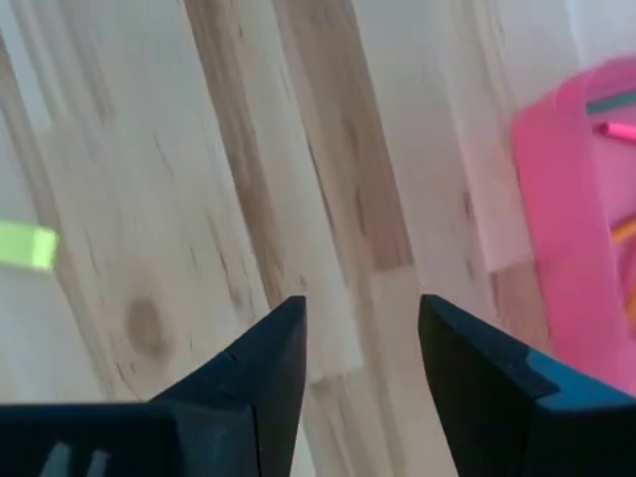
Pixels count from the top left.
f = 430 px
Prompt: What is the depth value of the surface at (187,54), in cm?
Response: Somewhere near 21.2 cm.

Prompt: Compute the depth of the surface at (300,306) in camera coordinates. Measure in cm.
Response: About 10.0 cm from the camera.

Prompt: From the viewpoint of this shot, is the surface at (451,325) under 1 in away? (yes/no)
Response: No.

